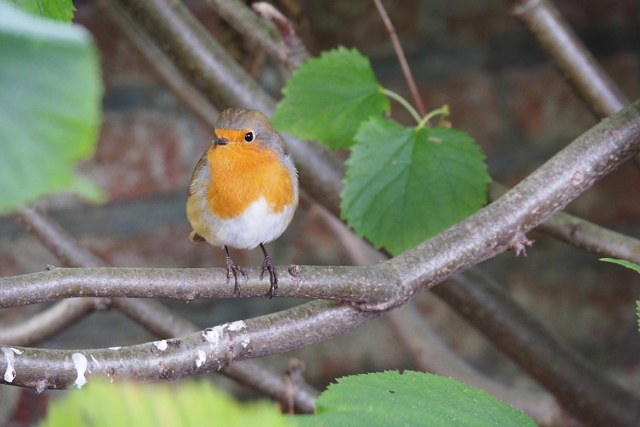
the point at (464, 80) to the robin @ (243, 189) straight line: 27.6 centimetres
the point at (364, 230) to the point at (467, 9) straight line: 28.2 centimetres
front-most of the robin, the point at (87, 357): the point at (87, 357)
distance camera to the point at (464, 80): 80.6 centimetres
